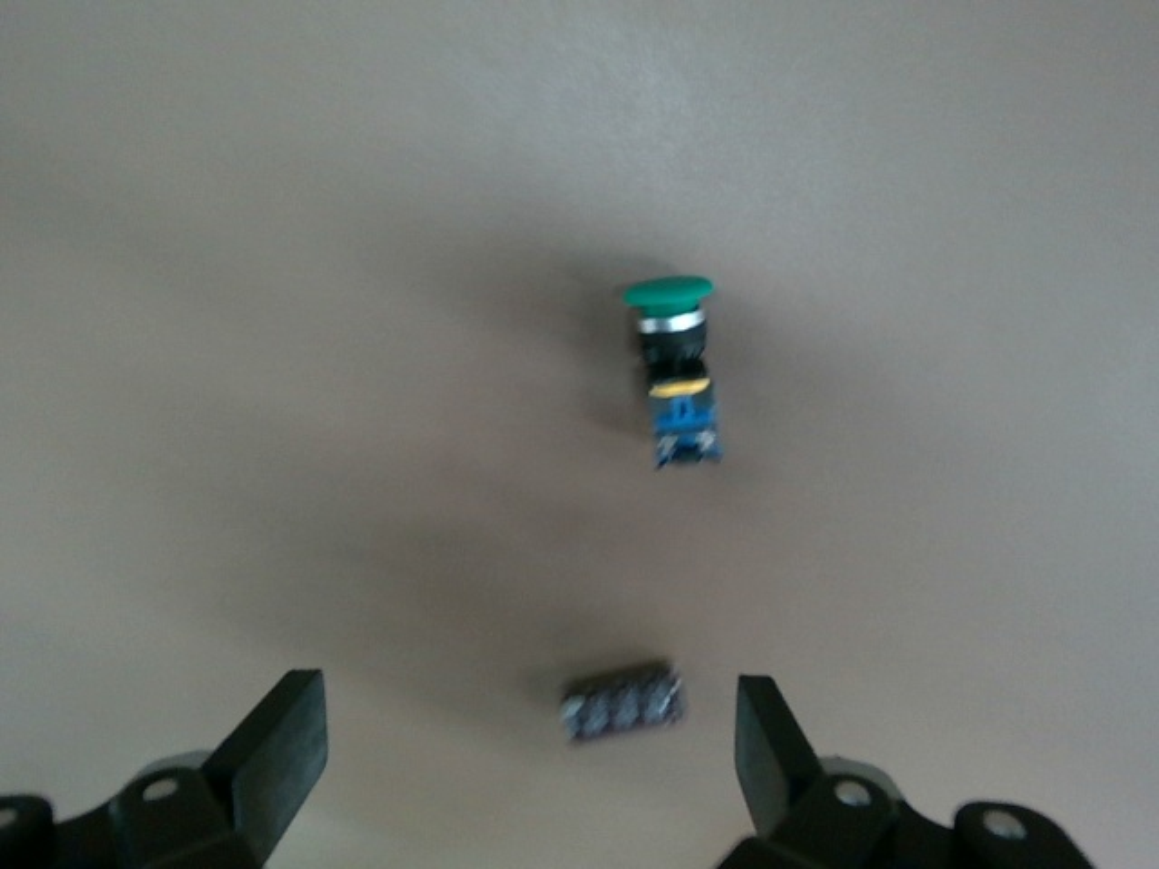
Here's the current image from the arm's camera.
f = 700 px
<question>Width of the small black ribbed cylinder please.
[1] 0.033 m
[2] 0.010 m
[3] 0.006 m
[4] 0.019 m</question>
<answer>[1]</answer>
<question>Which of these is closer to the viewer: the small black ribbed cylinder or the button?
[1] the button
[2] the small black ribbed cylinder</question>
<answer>[1]</answer>
